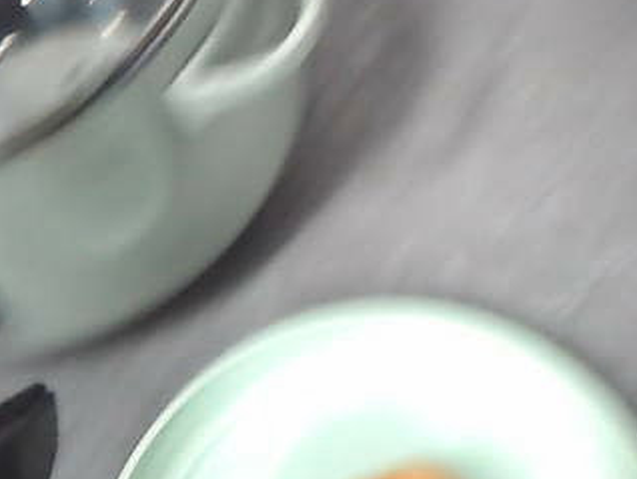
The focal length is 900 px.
The distance from the camera to pixel (157, 43) is 28.3cm.
The distance from the camera to pixel (103, 459) is 36.4cm.
The distance of pixel (177, 223) from pixel (103, 459) is about 10.2cm.
Relative to the camera, pixel (317, 249) sits at a depth of 39.2cm.
The distance between the camera and pixel (307, 473) comes out to 34.2cm.
Of the two, pixel (23, 157) and pixel (109, 297), the farther is pixel (109, 297).
The distance from pixel (109, 297) to pixel (307, 473) is 9.9cm.
